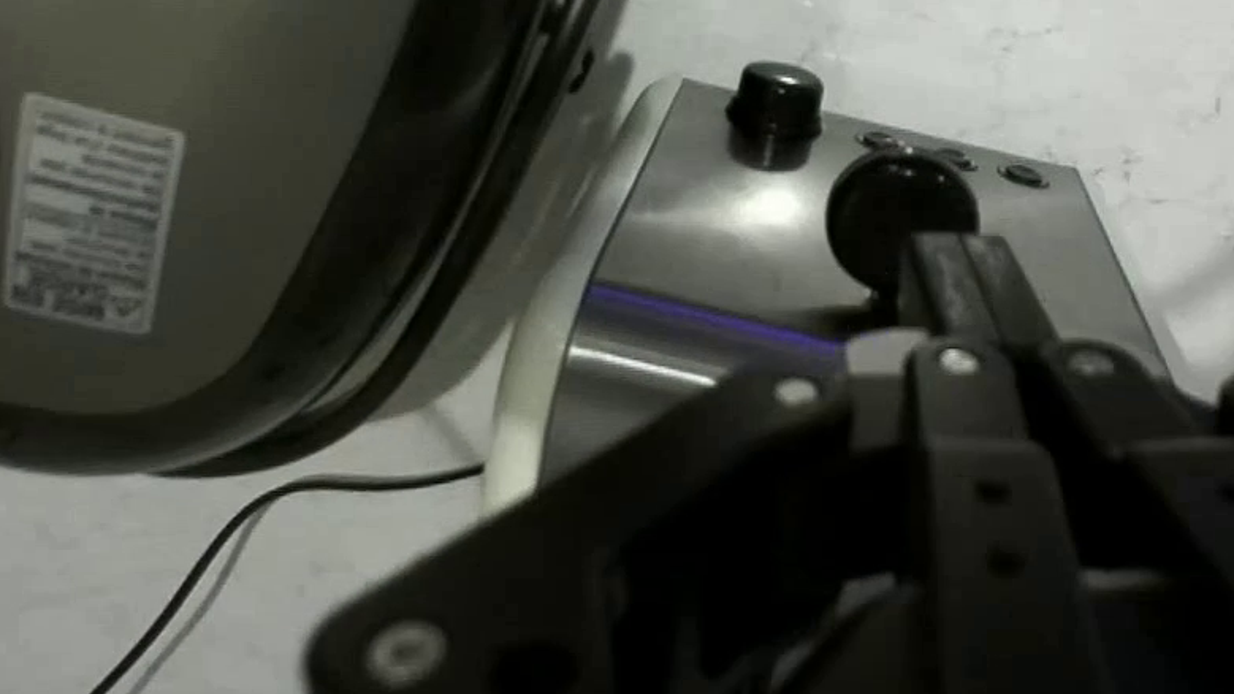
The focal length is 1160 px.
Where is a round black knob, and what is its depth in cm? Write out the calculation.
Pixel: (778, 100)
Edges: (729, 102), (821, 102)
Apparent span = 821 - 729 = 92 px
Physical span ≈ 2.7 cm
Distance = focal length × physical span / apparent span = 1160 × 2.7 / 92 = 34.0 cm
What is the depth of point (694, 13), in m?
0.39
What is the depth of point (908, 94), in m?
0.39
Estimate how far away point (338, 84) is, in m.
0.20
